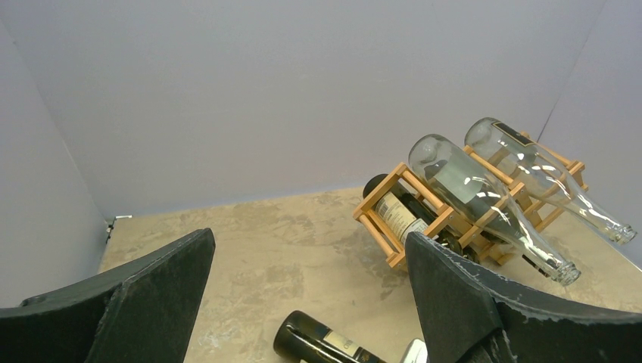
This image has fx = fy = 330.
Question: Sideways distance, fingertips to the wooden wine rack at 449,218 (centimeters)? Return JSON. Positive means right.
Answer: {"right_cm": 19}

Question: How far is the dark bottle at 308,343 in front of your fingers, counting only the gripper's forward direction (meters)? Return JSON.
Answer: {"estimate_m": 0.06}

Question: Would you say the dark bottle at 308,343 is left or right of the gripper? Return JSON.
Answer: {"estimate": "left"}

